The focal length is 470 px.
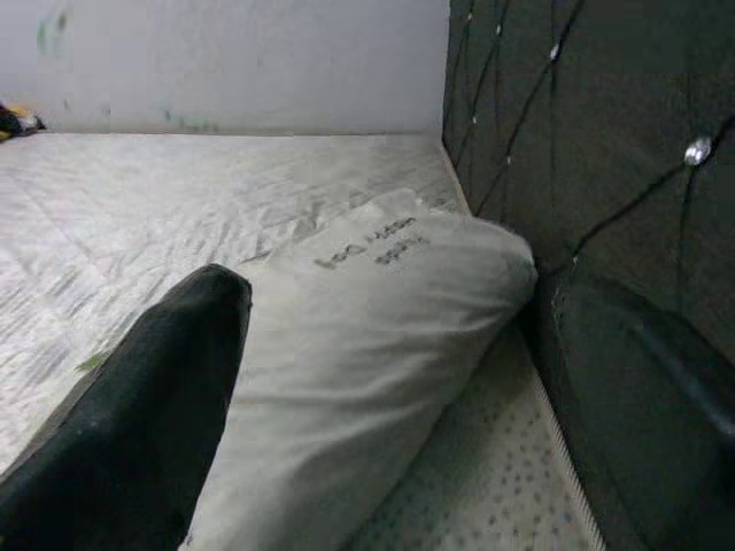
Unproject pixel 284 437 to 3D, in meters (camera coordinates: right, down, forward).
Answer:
(-0.065, 0.128, 0.360)

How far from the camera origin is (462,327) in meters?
0.500

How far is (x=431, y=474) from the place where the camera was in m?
0.481

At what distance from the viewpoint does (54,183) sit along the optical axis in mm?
1137

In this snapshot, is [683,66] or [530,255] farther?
[530,255]

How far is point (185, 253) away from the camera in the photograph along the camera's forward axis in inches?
33.83

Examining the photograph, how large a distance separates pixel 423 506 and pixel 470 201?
675 mm

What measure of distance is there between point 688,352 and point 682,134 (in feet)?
1.092

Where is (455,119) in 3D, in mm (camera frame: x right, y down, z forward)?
(218, -378, 1165)

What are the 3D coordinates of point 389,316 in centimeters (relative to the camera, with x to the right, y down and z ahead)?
(2.2, 4.5, 46.6)

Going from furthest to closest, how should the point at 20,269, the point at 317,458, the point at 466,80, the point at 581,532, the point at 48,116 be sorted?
the point at 48,116 > the point at 466,80 > the point at 20,269 > the point at 581,532 > the point at 317,458

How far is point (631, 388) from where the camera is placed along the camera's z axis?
0.077 m

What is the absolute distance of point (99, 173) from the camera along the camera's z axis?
1.184 m

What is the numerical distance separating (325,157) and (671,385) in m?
1.244

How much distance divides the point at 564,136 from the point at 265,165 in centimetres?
85.3

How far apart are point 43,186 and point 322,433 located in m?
1.104

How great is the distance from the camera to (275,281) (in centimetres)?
50.4

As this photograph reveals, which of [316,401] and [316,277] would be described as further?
[316,277]

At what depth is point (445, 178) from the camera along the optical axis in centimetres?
113.3

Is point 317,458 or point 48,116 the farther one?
point 48,116

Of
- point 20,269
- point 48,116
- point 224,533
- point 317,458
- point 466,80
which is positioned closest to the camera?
point 224,533

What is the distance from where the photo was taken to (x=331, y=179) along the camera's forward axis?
1140 millimetres

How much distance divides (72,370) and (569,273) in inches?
24.89
